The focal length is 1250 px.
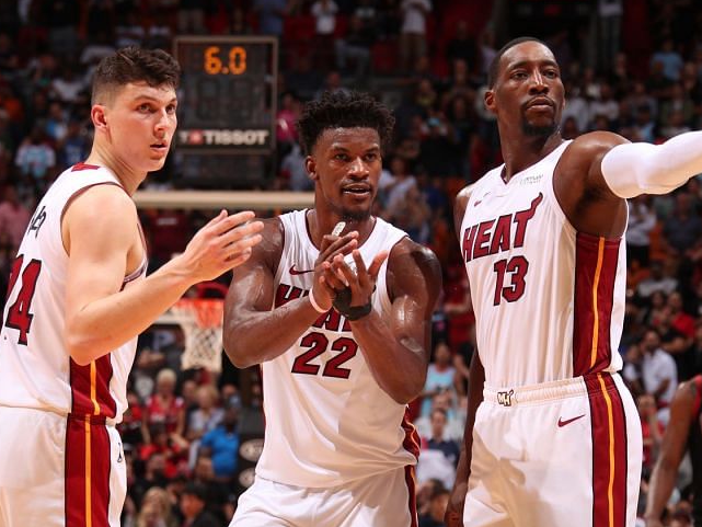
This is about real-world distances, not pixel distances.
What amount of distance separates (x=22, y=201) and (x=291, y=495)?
13432mm

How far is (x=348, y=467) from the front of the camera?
4.95m

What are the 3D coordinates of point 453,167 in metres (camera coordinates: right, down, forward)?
(1.45, -1.36, 17.65)

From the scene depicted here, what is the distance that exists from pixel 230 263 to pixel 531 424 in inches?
54.3

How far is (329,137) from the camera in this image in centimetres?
521

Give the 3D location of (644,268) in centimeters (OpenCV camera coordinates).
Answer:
(358, 7, 1524)

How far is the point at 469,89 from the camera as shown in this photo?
18.5 meters

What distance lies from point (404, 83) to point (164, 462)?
29.0ft

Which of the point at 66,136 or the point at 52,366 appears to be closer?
the point at 52,366

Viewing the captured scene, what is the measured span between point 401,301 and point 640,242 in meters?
11.0

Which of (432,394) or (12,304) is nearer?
(12,304)

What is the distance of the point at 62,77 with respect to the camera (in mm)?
20028

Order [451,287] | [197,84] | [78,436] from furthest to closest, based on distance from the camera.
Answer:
[451,287]
[197,84]
[78,436]

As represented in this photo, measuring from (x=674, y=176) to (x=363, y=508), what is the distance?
1.76 metres

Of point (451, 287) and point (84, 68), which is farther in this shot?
point (84, 68)

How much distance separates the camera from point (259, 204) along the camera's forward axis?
11389 millimetres

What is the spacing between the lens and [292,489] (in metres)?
4.97

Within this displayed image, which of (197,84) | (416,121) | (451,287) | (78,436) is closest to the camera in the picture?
(78,436)

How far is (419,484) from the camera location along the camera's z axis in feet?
38.2

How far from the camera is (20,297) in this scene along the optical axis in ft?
15.0

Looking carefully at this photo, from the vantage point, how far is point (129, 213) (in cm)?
448

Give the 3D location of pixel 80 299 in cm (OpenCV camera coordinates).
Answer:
(-93, 12, 429)

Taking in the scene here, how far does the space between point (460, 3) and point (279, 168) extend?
6.92 meters
